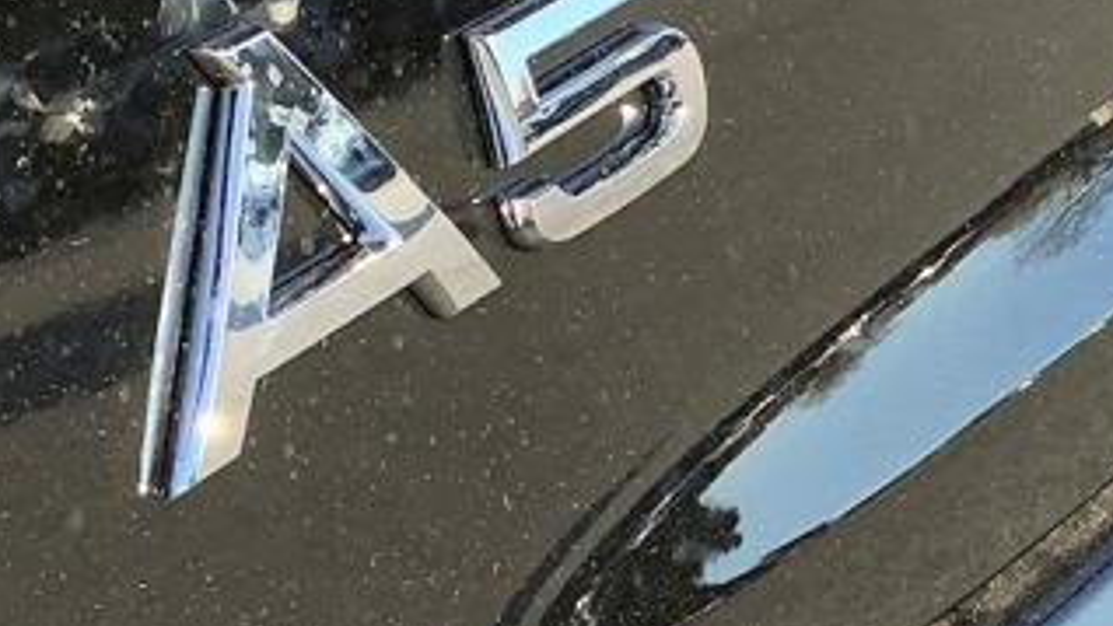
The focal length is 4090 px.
Straight-line distance, the chrome a5 badge seen at (386, 201) to the spot at pixel (246, 183): 0.8 in.
Along the camera's viewing axis, the chrome a5 badge seen at (386, 201) is 19.7 in out.
As far as I can tell, the spot at pixel (446, 344) is 20.4 in from the camera.
A straight line from the spot at pixel (180, 407) to the spot at pixel (365, 372) would be 1.2 in long.
The camera is separated from the spot at pixel (246, 183) by 19.3 in.
The scene depth at the spot at pixel (365, 372) is 20.1 in.
